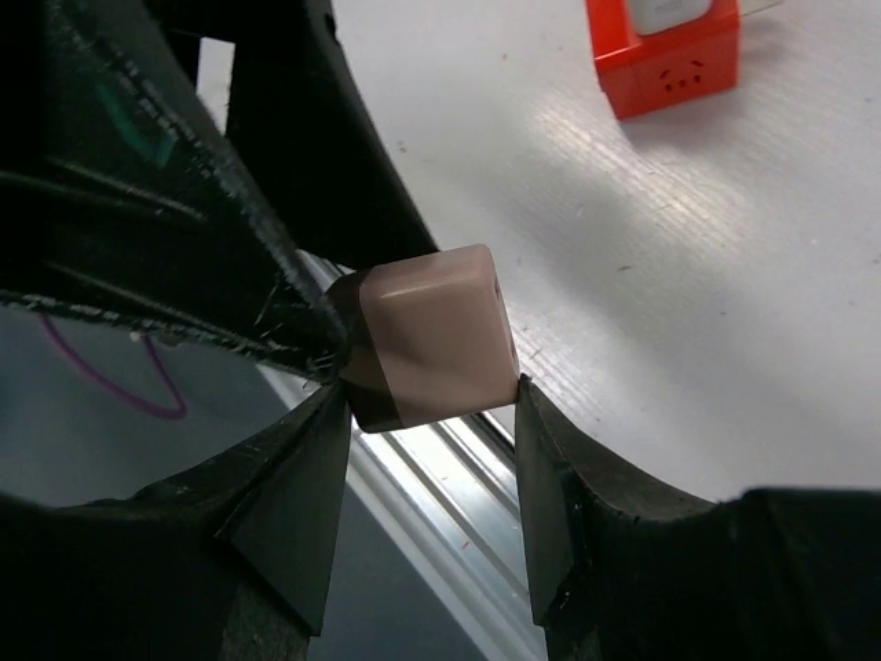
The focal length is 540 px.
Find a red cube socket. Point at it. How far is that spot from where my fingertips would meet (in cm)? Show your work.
Where the fingertips would meet: at (432, 395), depth ≈ 14.9 cm
Red cube socket: at (683, 62), depth ≈ 23.8 cm
Ahead = object depth - fingertip depth = 23.8 - 14.9 = 8.9 cm
Right of the fingertips ≈ 10.8 cm
Down from the fingertips ≈ -13.6 cm
Straight-line distance = sqrt(ahead^2 + right^2 + down^2) = sqrt(8.9^2 + 10.8^2 + (-13.6)^2) = 19.5 cm
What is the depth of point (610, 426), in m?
0.283
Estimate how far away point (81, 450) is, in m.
0.490
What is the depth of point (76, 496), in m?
0.489
